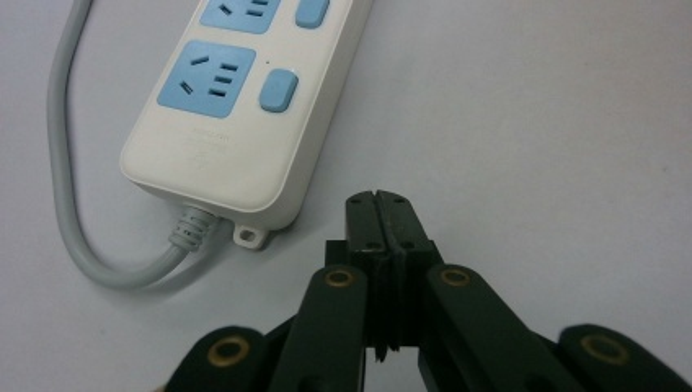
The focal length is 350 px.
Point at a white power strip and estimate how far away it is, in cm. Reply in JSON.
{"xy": [222, 149], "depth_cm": 13.4}
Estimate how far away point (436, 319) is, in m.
0.07
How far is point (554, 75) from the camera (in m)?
0.16
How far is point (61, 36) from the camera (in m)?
0.20
